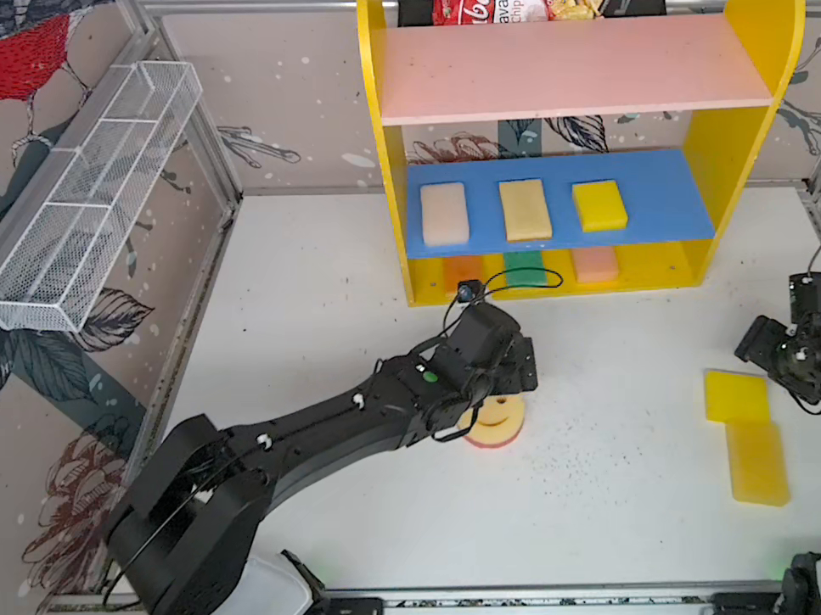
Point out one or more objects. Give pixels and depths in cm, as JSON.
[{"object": "small yellow square sponge", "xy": [600, 204], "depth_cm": 99.7}, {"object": "salmon orange sponge", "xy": [593, 265], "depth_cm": 106.7}, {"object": "pale yellow sponge", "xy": [527, 215], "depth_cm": 98.0}, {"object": "white wire mesh basket", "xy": [63, 263], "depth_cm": 72.5}]
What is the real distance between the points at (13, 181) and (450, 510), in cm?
68.6
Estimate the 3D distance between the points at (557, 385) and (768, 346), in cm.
32.1
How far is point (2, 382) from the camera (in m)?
0.713
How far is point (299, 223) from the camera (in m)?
1.203
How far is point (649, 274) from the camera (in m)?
1.062
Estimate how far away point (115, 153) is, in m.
0.852
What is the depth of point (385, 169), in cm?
81.0
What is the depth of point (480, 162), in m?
1.230
